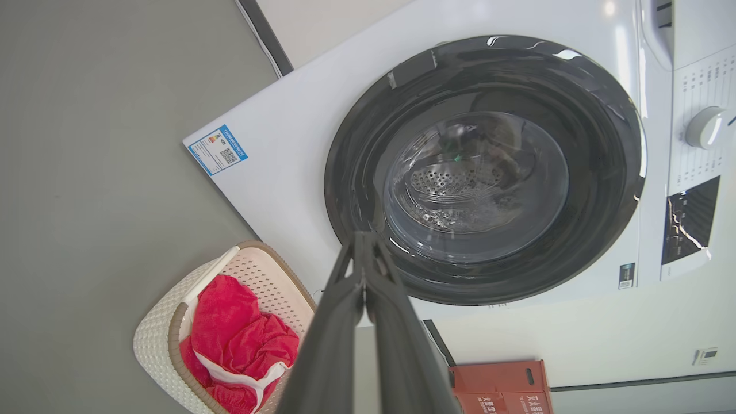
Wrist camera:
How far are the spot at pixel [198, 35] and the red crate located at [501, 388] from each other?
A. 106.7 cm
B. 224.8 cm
B
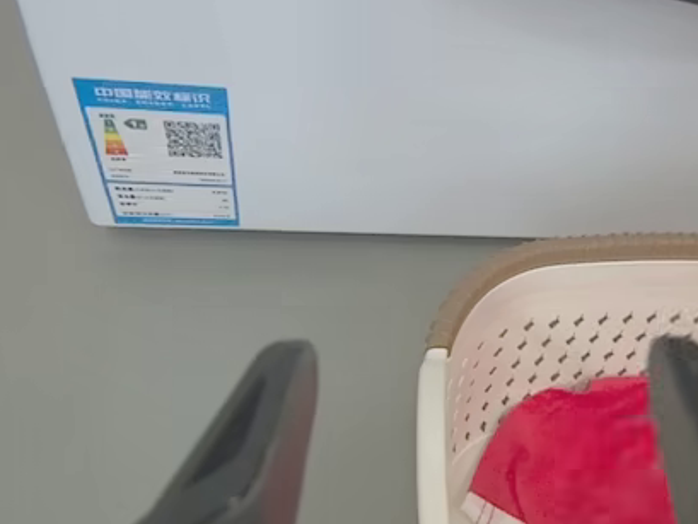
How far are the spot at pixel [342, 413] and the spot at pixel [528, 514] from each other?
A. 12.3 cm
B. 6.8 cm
A
